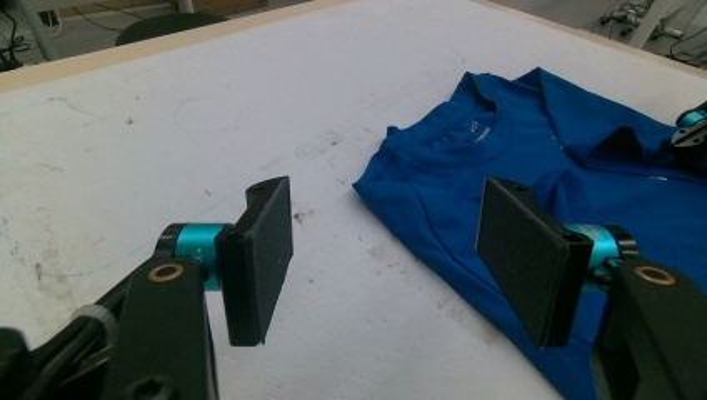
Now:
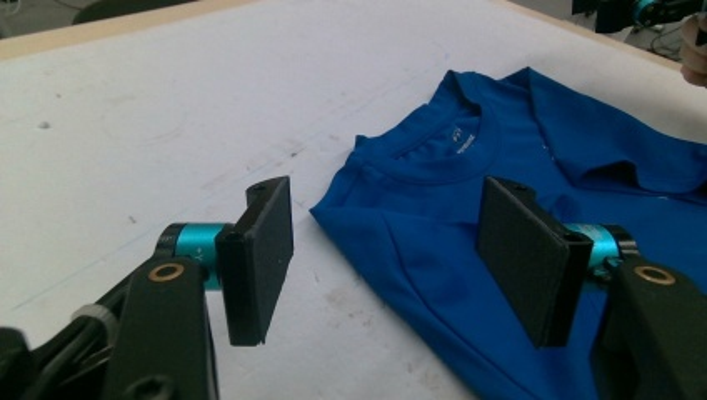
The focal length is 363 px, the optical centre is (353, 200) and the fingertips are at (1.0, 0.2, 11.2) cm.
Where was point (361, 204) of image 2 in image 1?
[395, 180]
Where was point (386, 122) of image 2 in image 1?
[412, 117]
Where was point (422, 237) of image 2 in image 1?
[447, 206]
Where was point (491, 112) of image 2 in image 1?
[504, 108]
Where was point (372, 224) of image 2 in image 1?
[405, 194]
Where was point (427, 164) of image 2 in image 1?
[449, 150]
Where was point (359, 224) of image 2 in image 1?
[394, 194]
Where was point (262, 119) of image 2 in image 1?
[305, 115]
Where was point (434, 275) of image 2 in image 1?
[458, 234]
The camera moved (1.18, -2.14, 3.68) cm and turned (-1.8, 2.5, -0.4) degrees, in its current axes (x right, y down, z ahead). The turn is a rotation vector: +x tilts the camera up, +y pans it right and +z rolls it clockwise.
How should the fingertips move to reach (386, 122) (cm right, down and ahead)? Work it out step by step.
Same point in image 1: (412, 117)
Lens distortion: small
Without the rotation = (412, 117) rotated by (1.8, -2.5, 0.4) degrees = (397, 106)
Parallax in y = 106 - 122 = -16 px
Pixels from centre = 106 - 200 = -94 px
Depth = (focal length * move down - pixels from centre * move ahead) / parallax = (363 * (-2.14) - (-94) * 3.68) / (-16) = (-776.82 - (-345.92)) / (-16) = -430.9 / (-16) = 26.9 cm
Right of the camera = (x - centre x) * depth / focal length = (386 - 353) * 26.9 / 363 = 2.4 cm
Down from the camera = (y - centre y) * depth / focal length = (122 - 200) * 26.9 / 363 = -5.8 cm
Offset = (right, down, depth) - fingertips = (2.4, -5.8, 26.9) - (1.0, 0.2, 11.2) = (1.4, -6.0, 15.7) cm
If I closed now, would that point be between the fingertips? no
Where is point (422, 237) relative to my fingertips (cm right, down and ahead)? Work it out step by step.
Same point in image 1: (447, 206)
Lens distortion: small
Without the rotation = (447, 206) rotated by (1.8, -2.5, 0.4) degrees = (430, 195)
Parallax in y = 195 - 237 = -42 px
Pixels from centre = 195 - 200 = -5 px
Depth = (focal length * move down - pixels from centre * move ahead) / parallax = (363 * (-2.14) - (-5) * 3.68) / (-42) = (-776.82 - (-18.4)) / (-42) = -758.42 / (-42) = 18.1 cm
Right of the camera = (x - centre x) * depth / focal length = (422 - 353) * 18.1 / 363 = 3.4 cm
Down from the camera = (y - centre y) * depth / focal length = (237 - 200) * 18.1 / 363 = 1.8 cm
Offset = (right, down, depth) - fingertips = (3.4, 1.8, 18.1) - (1.0, 0.2, 11.2) = (2.4, 1.6, 6.9) cm
If I closed now, would that point be between the fingertips? no
